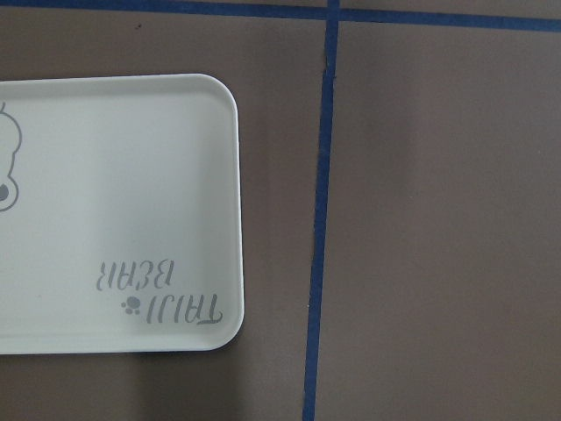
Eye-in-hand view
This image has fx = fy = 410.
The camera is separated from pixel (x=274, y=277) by thirty-four centimetres.
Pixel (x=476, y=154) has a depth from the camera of thirty-four centimetres.
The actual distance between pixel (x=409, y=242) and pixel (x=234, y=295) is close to fifteen centimetres.
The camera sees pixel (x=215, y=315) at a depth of thirty-four centimetres.
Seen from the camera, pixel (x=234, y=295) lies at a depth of thirty-four centimetres.
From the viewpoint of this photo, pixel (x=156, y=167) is thirty-four centimetres away.
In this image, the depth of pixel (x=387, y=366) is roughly thirty-five centimetres.
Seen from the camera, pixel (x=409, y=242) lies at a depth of thirty-four centimetres.
